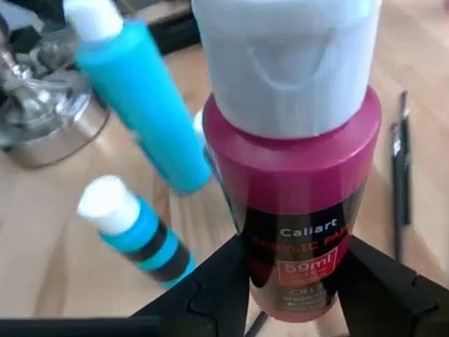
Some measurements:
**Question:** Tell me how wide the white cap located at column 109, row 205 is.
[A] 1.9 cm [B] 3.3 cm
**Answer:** [B]

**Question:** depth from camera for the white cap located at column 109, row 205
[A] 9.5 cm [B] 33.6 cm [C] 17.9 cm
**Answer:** [C]

